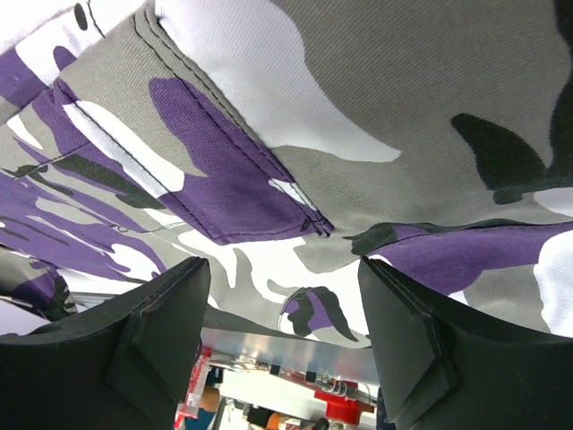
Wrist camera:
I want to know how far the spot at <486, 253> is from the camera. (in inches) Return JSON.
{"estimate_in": 5.2}
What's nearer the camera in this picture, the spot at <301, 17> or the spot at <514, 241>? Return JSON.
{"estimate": "spot at <301, 17>"}
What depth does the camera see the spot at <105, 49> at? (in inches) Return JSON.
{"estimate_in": 3.3}
